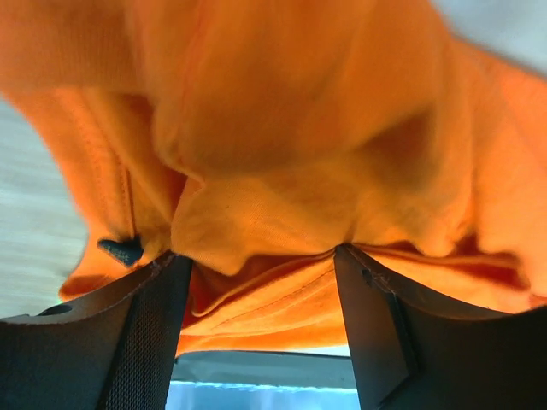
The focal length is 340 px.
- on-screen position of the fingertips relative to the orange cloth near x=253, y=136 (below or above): below
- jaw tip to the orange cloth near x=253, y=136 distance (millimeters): 67
